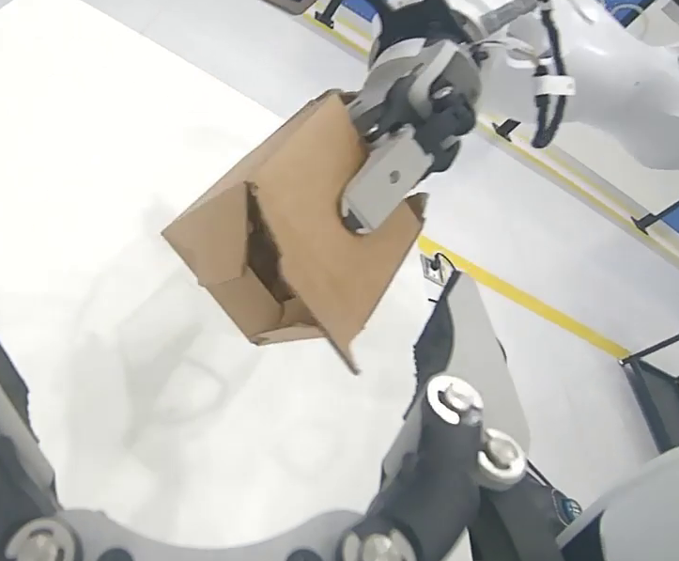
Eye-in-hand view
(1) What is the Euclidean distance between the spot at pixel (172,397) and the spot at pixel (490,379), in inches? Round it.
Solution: 10 inches.
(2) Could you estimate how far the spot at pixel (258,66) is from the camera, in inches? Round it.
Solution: 80 inches.
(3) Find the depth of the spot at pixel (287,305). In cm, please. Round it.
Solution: 22 centimeters.
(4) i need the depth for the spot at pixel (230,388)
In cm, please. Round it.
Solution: 34 centimeters.
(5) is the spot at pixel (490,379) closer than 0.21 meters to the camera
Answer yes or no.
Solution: Yes.
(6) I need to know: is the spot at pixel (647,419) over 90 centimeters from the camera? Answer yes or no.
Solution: Yes.
